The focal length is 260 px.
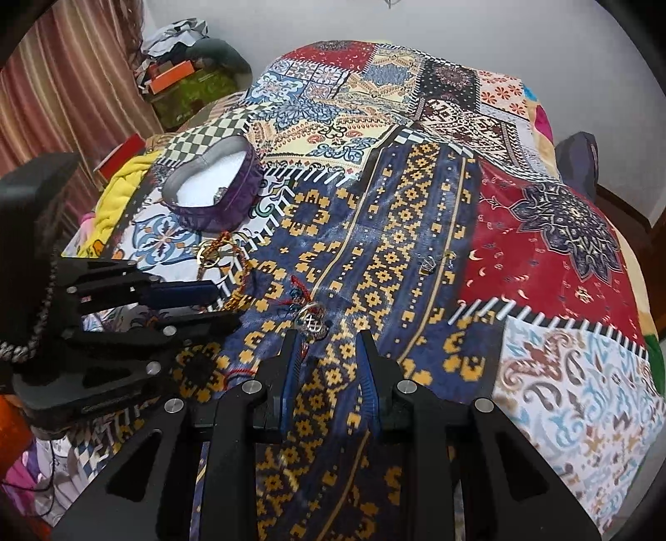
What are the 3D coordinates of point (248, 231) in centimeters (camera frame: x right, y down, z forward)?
(-6.4, -3.6, 20.6)

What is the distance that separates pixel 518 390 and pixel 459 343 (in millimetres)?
41

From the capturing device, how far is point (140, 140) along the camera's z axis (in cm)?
91.2

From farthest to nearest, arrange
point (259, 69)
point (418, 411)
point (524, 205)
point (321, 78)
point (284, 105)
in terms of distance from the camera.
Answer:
point (259, 69)
point (321, 78)
point (284, 105)
point (524, 205)
point (418, 411)

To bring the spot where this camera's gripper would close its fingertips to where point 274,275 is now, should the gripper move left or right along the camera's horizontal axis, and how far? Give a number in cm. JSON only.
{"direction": "left", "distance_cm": 3.6}

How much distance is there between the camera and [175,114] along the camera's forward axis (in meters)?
1.240

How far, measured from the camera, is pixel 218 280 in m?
0.182

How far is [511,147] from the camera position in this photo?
1.084 ft

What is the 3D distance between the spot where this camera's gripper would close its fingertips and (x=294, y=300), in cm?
4.4

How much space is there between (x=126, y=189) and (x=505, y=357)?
0.658 m

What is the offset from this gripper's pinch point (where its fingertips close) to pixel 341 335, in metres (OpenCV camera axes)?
(0.009, 0.000, 0.022)

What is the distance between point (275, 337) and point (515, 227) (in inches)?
7.32

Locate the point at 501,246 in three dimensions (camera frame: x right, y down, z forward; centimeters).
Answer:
(11.9, -1.9, 14.2)

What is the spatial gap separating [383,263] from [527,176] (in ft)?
0.849

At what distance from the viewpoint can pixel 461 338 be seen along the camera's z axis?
0.363ft

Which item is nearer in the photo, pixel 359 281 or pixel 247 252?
pixel 359 281

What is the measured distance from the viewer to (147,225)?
8.95 inches

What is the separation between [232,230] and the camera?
20.8 centimetres

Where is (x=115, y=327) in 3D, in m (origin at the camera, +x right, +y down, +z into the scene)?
(-0.174, 0.043, 0.157)

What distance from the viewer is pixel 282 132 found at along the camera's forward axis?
0.248 m

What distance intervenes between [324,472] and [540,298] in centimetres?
14.6

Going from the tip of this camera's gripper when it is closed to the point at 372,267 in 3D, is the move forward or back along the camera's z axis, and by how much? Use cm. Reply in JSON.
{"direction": "forward", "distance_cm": 4.5}

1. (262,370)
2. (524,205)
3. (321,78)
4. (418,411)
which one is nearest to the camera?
(418,411)

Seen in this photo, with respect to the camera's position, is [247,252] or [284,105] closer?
[247,252]

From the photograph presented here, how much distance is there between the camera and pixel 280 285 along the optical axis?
16.9cm

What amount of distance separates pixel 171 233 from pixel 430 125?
447 mm
